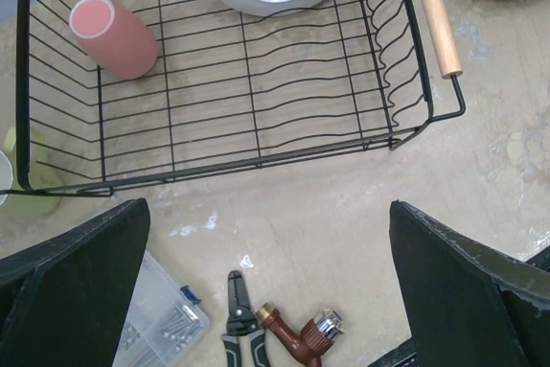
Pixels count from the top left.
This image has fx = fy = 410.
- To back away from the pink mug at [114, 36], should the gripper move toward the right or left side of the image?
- right
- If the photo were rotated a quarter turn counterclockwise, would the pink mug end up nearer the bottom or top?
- bottom
